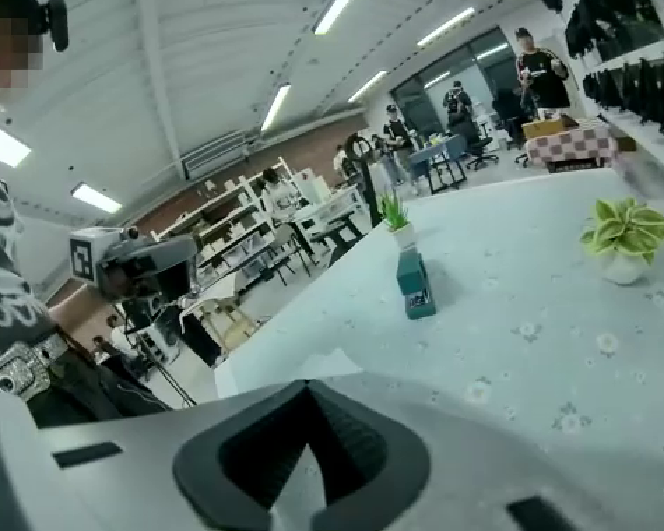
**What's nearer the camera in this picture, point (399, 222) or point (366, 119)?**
point (399, 222)

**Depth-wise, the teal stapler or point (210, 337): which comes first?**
teal stapler

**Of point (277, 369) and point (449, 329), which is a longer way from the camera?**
point (277, 369)

